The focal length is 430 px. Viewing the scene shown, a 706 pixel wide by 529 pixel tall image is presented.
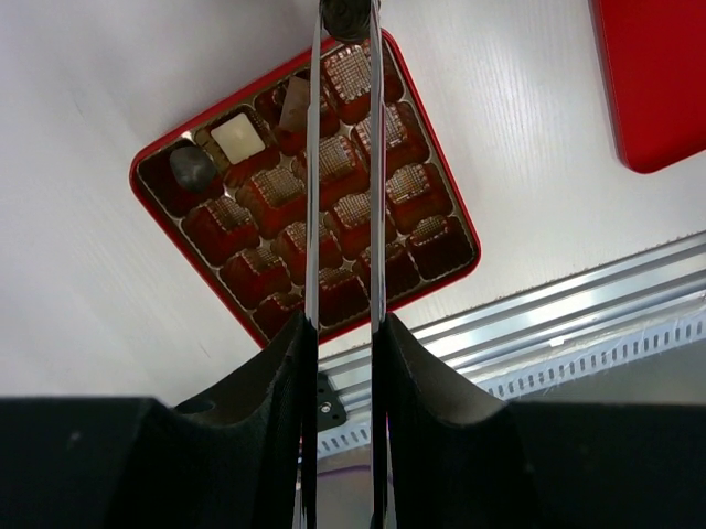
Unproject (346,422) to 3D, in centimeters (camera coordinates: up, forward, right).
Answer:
(-16.5, 45.9, -0.7)

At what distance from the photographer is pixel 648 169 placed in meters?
0.34

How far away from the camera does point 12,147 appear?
30.4 cm

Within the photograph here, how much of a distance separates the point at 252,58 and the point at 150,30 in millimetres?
65

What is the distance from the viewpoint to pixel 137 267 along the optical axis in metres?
0.36

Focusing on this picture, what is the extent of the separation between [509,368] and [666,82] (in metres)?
0.28

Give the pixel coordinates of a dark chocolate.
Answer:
(346, 11)

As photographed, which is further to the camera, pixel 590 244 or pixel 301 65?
pixel 590 244

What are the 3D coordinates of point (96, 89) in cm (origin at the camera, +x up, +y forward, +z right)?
(12.0, 29.1, -17.5)

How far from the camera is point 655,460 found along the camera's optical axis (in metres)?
0.03

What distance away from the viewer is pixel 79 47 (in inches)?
10.95

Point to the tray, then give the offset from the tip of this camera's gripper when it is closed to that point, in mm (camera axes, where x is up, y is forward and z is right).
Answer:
(353,209), offset (60, 166, 3)

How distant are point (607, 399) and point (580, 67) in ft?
1.16

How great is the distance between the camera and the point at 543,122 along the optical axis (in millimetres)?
325

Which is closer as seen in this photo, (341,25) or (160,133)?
(341,25)

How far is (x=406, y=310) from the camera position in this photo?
15.74 inches

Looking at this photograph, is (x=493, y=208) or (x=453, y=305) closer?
(x=493, y=208)

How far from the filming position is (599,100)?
1.048 feet

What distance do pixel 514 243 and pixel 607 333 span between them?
15.5 centimetres
